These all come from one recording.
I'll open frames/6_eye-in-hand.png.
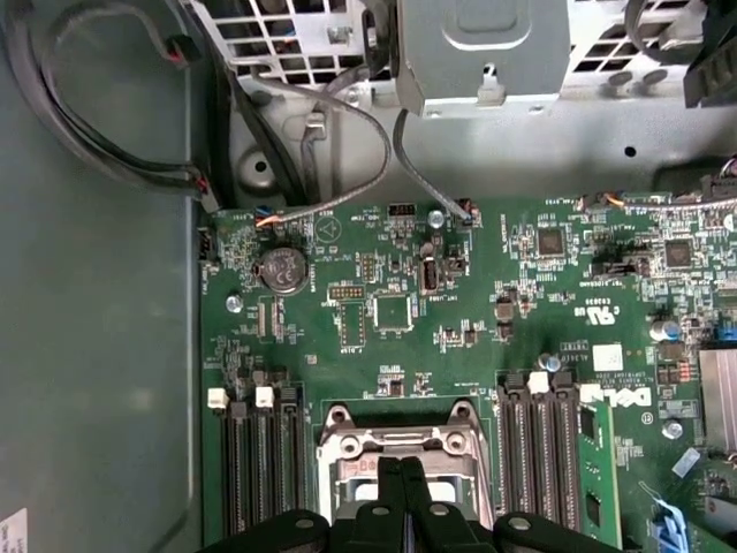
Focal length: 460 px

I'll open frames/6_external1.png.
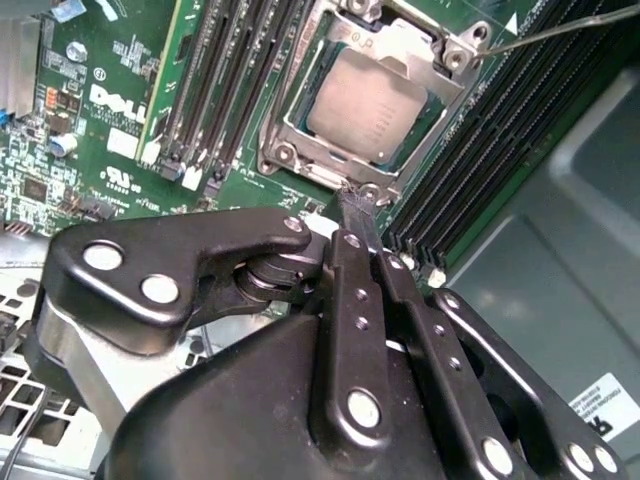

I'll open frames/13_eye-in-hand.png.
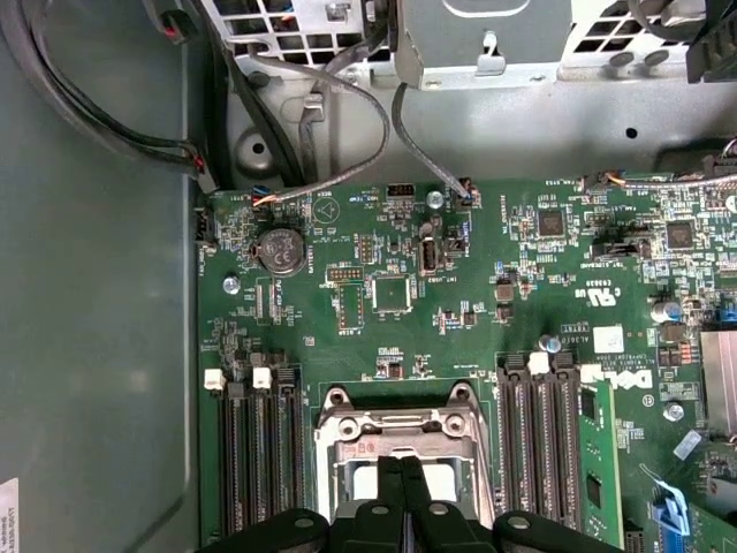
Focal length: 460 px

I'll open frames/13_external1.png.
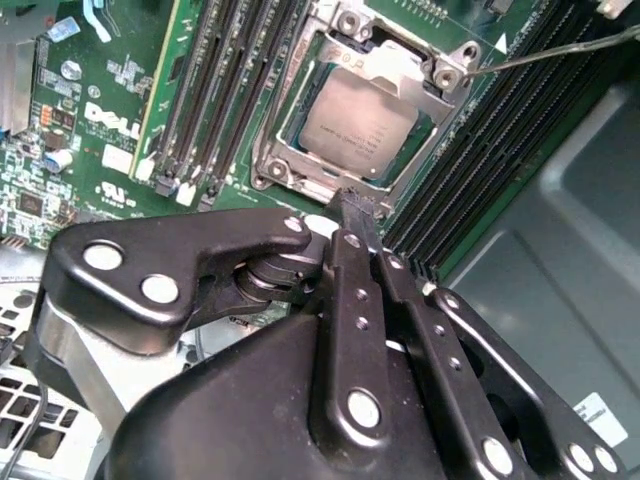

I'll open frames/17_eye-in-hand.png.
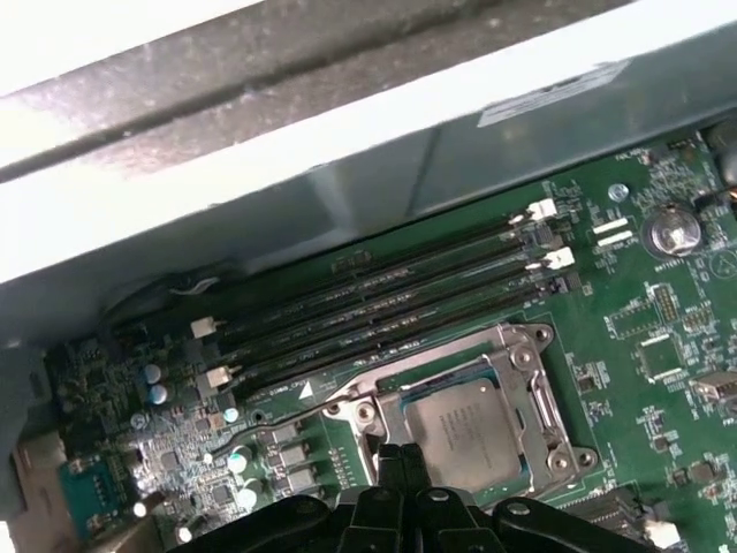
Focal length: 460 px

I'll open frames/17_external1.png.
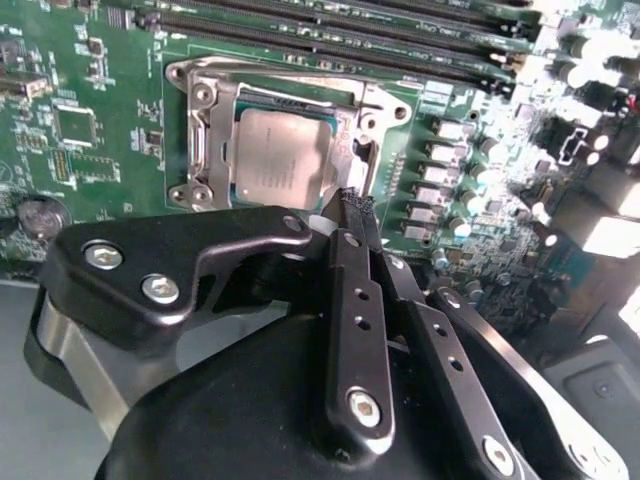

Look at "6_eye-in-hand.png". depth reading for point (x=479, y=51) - 13.2 centimetres.
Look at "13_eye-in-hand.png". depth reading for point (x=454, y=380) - 20.3 centimetres.
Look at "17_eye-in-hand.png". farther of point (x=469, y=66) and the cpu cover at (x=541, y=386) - The cpu cover at (x=541, y=386).
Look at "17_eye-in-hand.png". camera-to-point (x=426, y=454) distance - 18.6 centimetres.
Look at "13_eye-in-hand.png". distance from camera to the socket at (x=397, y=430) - 19.8 centimetres.
